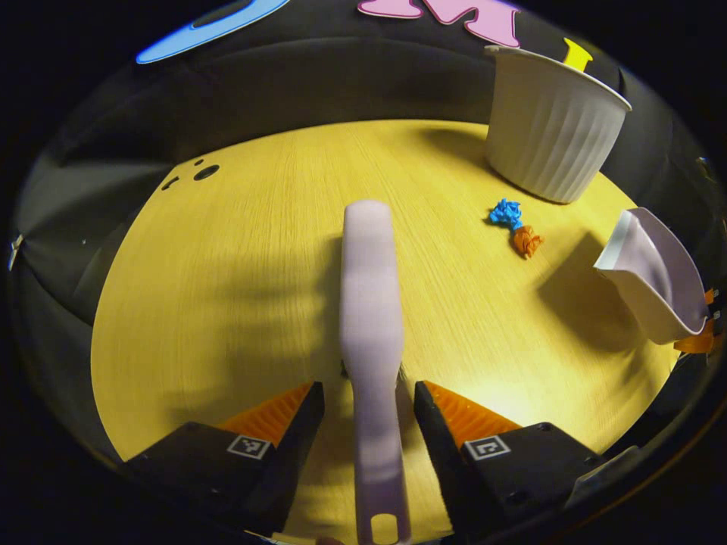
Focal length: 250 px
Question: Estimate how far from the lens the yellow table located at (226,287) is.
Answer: Approximately 7.8 inches.

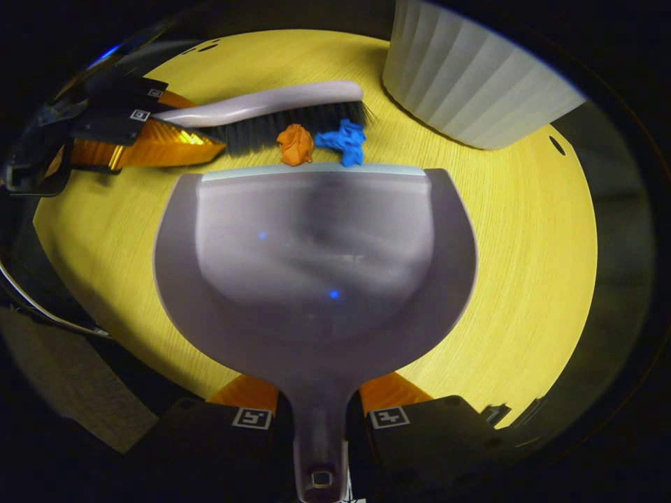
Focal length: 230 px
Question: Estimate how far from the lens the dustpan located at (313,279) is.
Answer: Approximately 6.1 inches.

